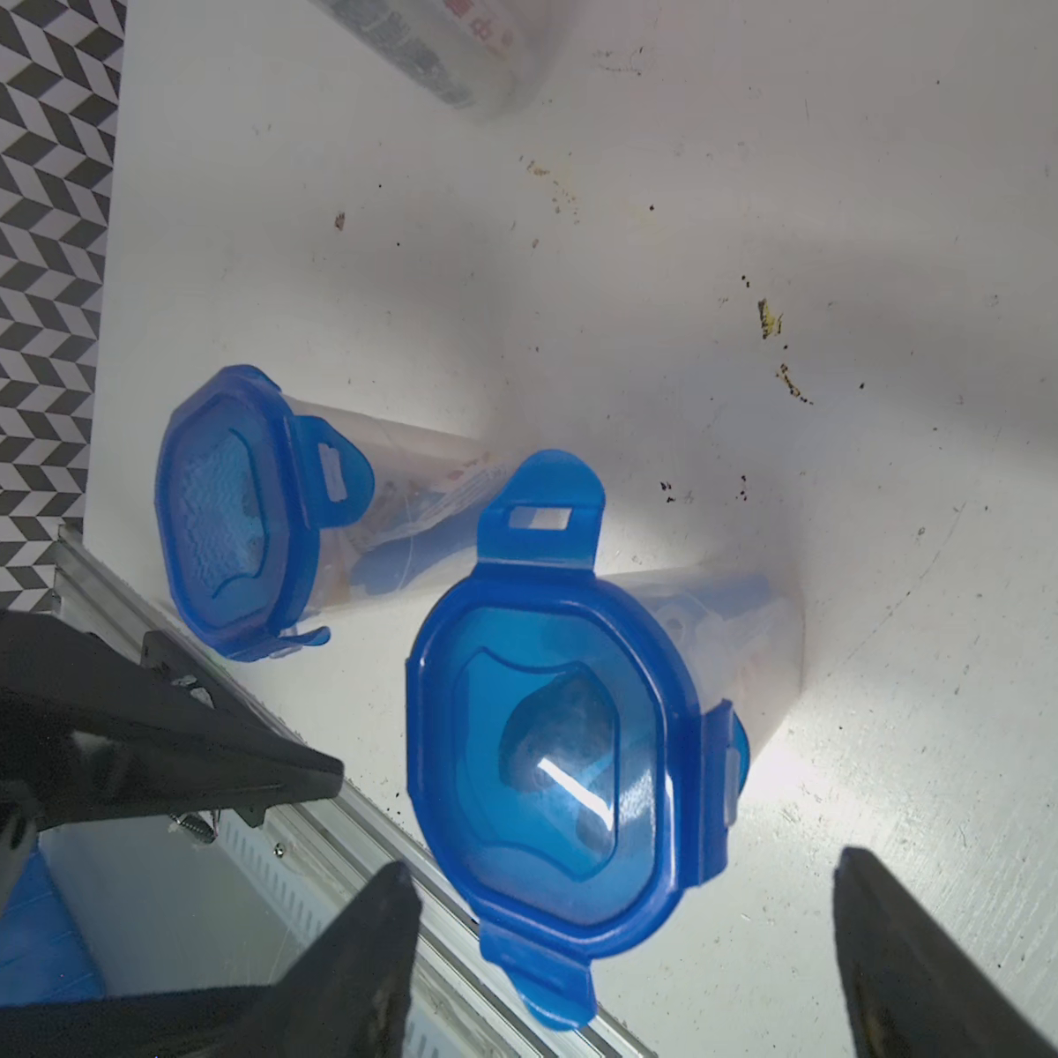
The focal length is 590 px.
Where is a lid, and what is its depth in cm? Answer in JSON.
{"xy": [264, 479], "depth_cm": 18.1}
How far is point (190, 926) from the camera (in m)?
0.494
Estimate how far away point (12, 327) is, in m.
0.527
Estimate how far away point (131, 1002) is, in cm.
11.8
